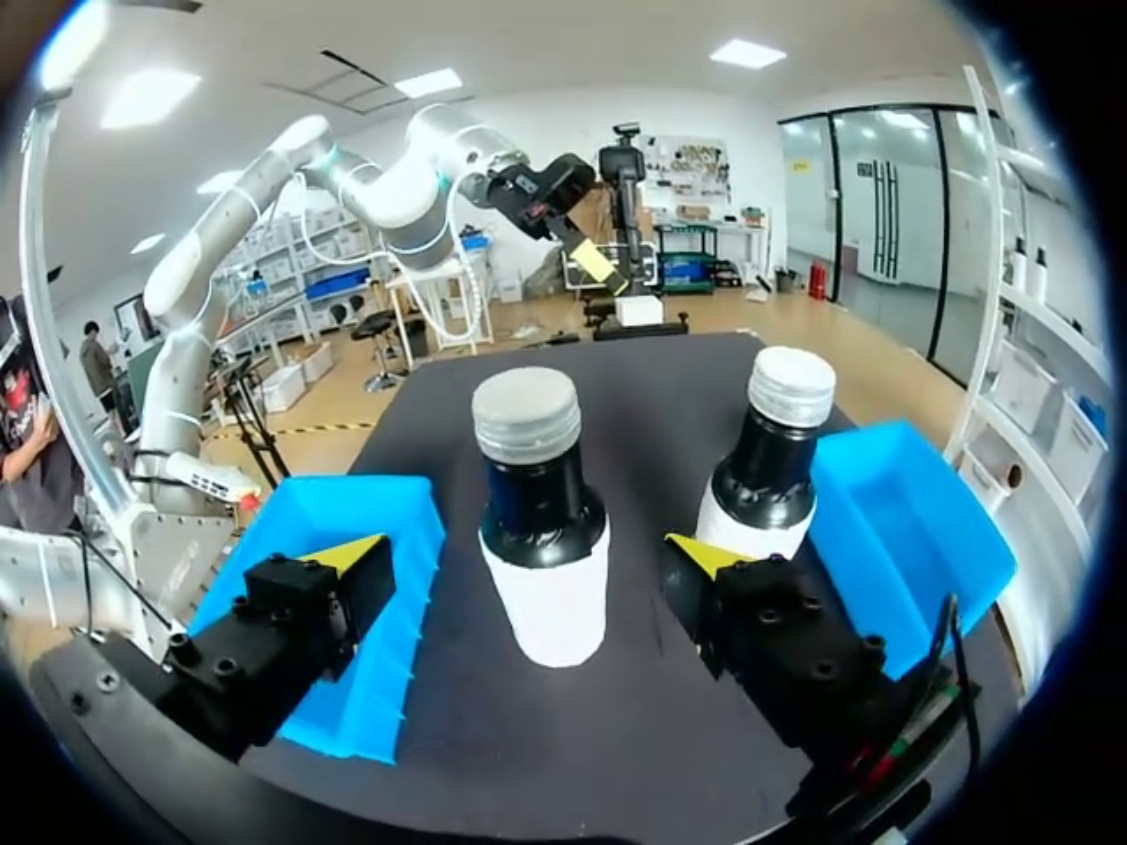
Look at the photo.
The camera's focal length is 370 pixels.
How far into the scene is the cap located at (525, 409), counting from the camera (cm)?
12.5cm.
need width of the cap located at (525, 409)
In cm, please.
3.7cm.
